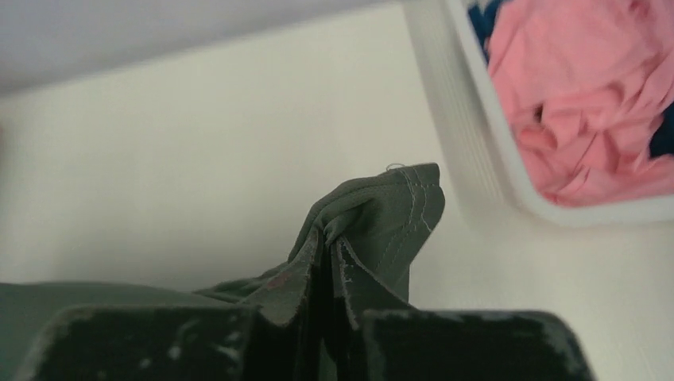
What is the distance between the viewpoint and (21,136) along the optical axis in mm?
522

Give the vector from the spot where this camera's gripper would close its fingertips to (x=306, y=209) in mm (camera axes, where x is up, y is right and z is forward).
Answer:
(1, -32, 248)

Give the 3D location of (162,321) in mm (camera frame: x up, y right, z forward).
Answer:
(-13, -17, 33)

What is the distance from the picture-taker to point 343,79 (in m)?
0.458

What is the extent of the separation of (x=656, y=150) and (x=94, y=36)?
27.32 inches

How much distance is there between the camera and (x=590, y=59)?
1.052 feet

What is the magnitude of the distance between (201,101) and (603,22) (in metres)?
0.477

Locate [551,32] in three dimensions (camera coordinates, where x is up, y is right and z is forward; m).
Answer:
(0.160, 0.214, 0.338)

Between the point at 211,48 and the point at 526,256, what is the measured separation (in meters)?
0.510

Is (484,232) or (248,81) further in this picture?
(248,81)

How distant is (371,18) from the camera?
0.490 metres

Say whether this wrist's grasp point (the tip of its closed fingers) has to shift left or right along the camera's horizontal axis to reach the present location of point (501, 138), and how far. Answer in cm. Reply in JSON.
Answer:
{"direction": "right", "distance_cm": 13.8}

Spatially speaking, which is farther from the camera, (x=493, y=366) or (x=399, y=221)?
(x=399, y=221)

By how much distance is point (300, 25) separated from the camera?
510 millimetres

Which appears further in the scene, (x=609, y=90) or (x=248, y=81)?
(x=248, y=81)

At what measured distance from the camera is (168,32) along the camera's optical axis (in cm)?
49.6

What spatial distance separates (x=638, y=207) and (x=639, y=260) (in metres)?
0.120

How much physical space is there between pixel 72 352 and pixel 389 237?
0.132m

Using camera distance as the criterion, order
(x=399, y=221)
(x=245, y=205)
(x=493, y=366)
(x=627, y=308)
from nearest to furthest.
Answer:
(x=493, y=366)
(x=399, y=221)
(x=627, y=308)
(x=245, y=205)

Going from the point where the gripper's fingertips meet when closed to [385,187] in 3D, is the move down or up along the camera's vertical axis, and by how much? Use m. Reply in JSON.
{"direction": "up", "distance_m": 0.023}

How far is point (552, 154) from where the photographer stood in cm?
34.3

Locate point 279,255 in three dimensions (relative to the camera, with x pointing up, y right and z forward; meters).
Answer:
(-0.070, -0.065, 0.383)

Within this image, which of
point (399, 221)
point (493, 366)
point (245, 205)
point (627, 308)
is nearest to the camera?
point (493, 366)

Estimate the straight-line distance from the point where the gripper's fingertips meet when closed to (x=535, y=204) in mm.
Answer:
186

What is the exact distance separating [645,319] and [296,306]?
0.378m

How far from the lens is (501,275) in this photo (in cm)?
33.8

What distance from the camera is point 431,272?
0.350m
